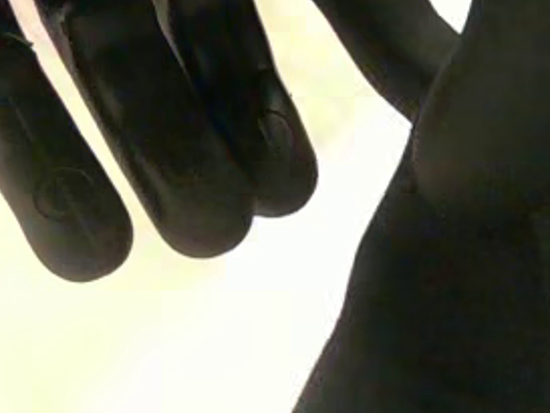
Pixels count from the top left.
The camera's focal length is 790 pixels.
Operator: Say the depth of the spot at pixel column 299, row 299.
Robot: 0.566 metres
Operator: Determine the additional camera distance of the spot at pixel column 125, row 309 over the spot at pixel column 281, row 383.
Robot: 0.140 metres
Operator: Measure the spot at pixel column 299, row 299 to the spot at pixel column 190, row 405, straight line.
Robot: 0.109 metres
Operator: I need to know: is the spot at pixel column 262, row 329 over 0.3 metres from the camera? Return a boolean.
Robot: True
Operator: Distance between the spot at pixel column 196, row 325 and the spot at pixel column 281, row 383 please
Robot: 0.174 metres
